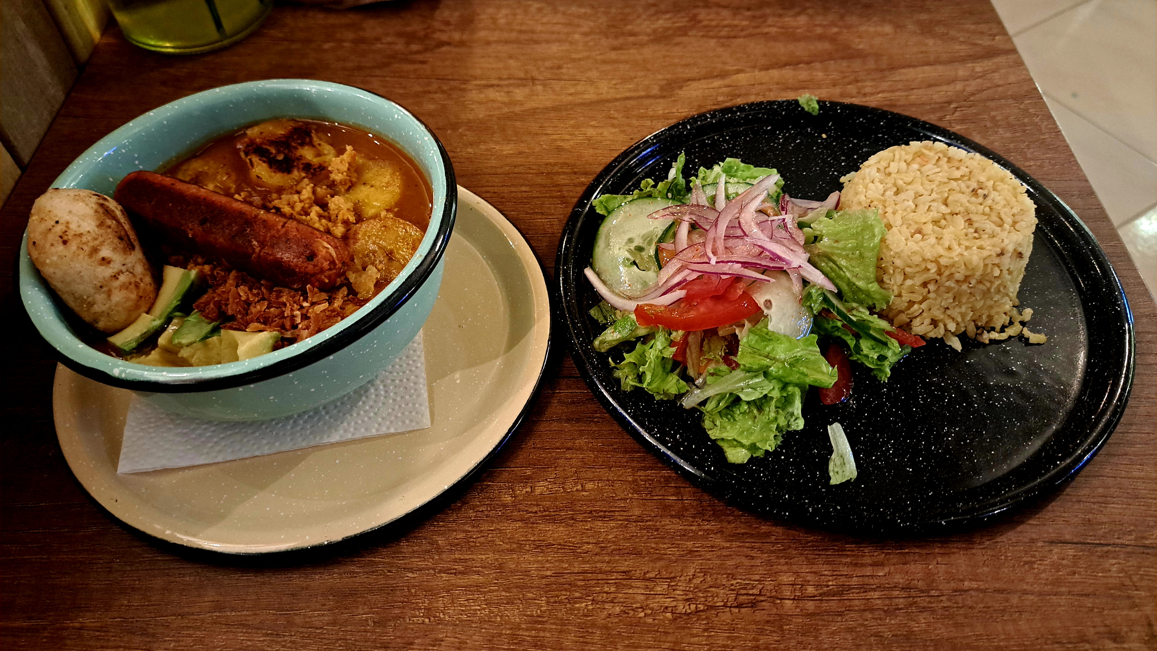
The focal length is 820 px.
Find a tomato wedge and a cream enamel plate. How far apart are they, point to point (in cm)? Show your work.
Tomato wedge: pixel (698, 312), depth ≈ 39.6 cm
Cream enamel plate: pixel (347, 473), depth ≈ 35.1 cm
Gap across the image ≈ 17.2 cm
Depth gap = 39.6 - 35.1 = 4.5 cm
Distance = √(gap across the image² + depth gap²) = √(17.2² + 4.5²) = 17.8 cm
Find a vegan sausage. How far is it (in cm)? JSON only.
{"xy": [234, 231], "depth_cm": 33.6}
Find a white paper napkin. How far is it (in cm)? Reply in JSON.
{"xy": [286, 432], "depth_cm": 35.8}
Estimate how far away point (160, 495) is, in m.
0.341
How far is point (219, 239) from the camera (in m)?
0.335
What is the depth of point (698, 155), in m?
0.478
